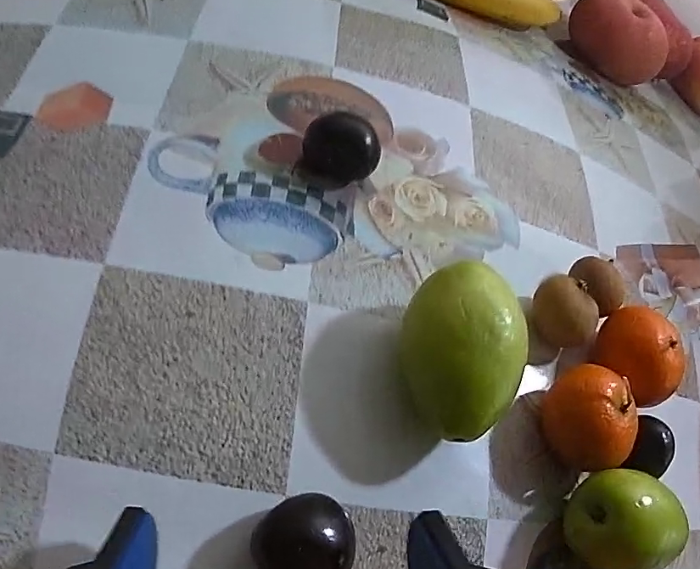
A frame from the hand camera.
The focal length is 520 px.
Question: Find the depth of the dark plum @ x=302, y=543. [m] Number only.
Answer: 0.113

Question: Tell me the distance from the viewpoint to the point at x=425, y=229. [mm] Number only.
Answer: 197

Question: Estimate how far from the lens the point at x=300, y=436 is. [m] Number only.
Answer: 0.145

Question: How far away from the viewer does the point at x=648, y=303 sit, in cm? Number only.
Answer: 22.5

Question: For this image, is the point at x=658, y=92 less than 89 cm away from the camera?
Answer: Yep

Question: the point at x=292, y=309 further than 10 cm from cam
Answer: Yep

